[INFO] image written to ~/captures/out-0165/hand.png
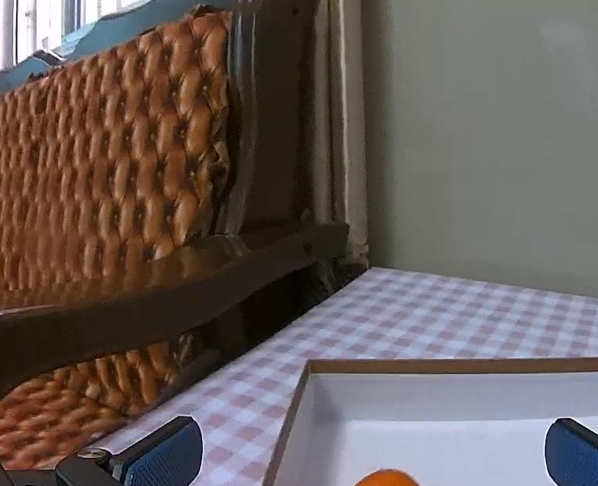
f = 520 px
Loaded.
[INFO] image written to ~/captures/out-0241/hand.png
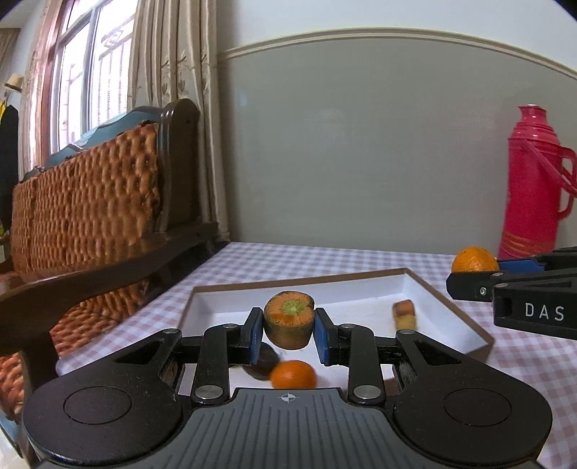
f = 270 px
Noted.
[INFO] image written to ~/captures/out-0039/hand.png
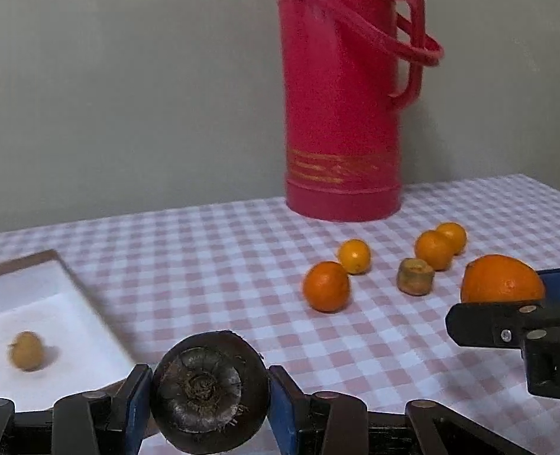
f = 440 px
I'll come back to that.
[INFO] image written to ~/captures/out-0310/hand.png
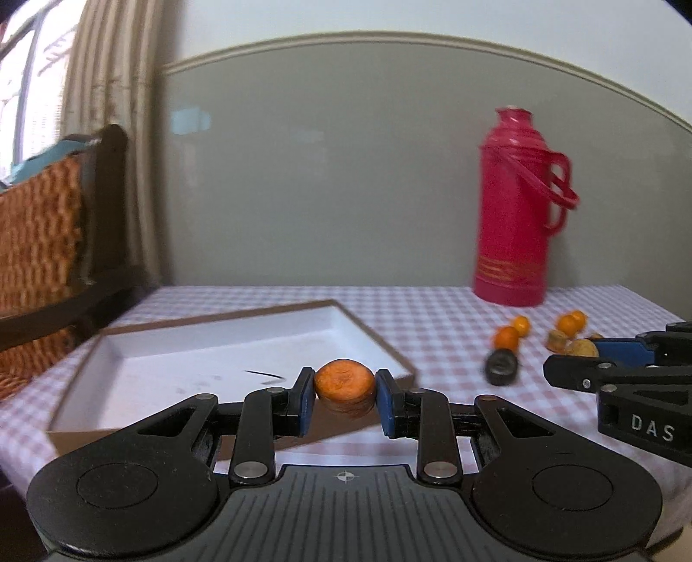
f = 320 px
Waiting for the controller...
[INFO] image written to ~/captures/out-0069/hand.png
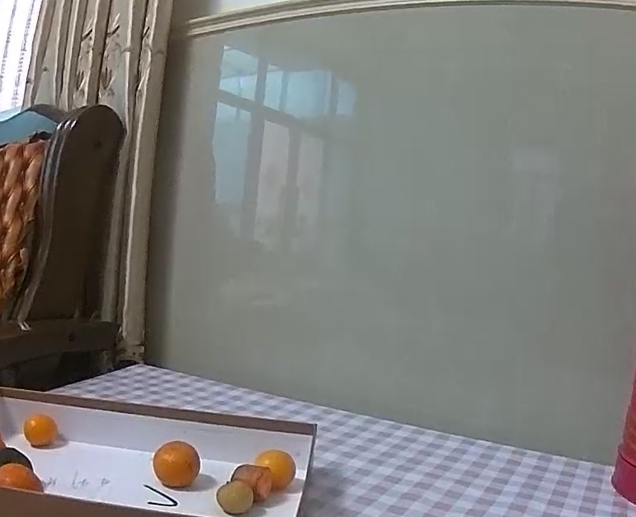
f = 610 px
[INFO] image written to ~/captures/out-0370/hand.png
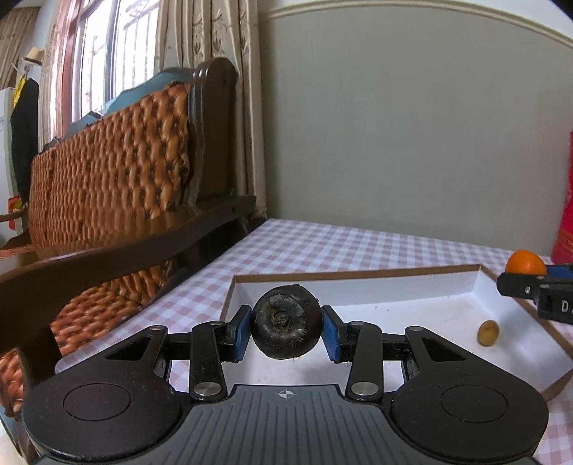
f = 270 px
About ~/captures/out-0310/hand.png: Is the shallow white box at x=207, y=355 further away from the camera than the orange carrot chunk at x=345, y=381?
yes

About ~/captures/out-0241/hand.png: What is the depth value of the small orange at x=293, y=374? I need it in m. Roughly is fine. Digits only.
0.22

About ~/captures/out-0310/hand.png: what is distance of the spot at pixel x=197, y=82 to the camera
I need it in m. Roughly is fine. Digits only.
0.57

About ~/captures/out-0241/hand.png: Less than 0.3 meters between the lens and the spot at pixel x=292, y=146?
no

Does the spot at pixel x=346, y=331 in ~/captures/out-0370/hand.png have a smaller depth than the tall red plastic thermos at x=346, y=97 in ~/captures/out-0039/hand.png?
yes

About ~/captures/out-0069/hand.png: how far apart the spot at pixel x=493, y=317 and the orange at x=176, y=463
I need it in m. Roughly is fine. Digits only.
0.41

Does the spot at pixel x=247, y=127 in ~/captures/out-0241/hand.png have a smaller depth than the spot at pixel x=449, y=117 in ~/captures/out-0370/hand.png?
no

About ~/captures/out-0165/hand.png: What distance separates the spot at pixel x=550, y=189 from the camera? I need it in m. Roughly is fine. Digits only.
0.57

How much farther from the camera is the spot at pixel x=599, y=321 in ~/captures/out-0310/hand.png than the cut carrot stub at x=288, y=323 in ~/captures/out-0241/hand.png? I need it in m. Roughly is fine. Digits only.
0.31

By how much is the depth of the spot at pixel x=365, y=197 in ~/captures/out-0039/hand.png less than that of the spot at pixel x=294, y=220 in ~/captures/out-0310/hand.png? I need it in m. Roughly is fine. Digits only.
0.14

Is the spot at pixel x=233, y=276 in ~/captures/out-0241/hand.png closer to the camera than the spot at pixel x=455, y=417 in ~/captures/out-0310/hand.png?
no

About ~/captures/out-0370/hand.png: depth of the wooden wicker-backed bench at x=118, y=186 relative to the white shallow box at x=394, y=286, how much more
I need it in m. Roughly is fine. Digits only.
0.28

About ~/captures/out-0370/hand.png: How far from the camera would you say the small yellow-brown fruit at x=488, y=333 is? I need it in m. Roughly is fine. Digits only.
0.21

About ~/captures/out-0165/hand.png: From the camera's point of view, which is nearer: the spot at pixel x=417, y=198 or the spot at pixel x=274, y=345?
spot at pixel x=274, y=345

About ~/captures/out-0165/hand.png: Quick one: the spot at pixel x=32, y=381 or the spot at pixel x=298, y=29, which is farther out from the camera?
spot at pixel x=32, y=381

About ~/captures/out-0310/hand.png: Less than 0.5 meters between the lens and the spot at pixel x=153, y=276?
no

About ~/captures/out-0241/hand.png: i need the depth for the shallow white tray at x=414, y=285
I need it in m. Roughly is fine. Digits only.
0.37

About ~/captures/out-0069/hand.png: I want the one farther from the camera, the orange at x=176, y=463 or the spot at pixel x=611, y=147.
spot at pixel x=611, y=147

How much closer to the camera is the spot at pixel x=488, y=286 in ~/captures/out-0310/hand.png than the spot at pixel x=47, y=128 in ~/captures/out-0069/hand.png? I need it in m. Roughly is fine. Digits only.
0.39

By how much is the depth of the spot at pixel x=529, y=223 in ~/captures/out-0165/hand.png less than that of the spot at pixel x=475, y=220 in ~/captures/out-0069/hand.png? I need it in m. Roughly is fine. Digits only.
0.12

